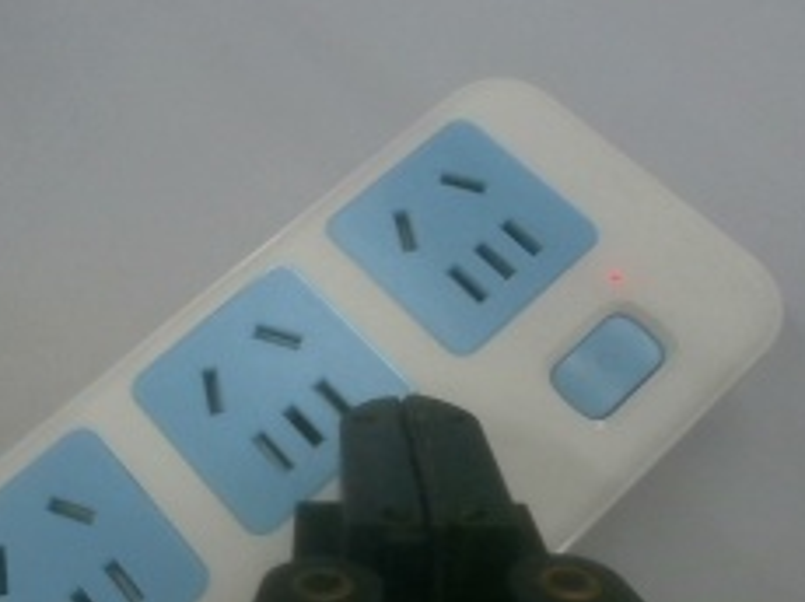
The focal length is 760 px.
Question: Estimate the blue switch at pixel (x=607, y=365)'s real width, not how big it looks in the image. Reply in plain English.
Answer: Probably around 1.1 cm.

Question: How far away from the viewer does the blue switch at pixel (x=607, y=365) sit? Reply in plain English.
Answer: 12.0 cm, roughly.

Question: How far is the blue switch at pixel (x=607, y=365) located from the strip at pixel (x=120, y=516)? Reply in plain English.
Answer: Somewhere around 7.9 cm.

Question: depth from camera for the strip at pixel (x=120, y=516)
Reply in plain English.
Answer: About 11.5 cm.

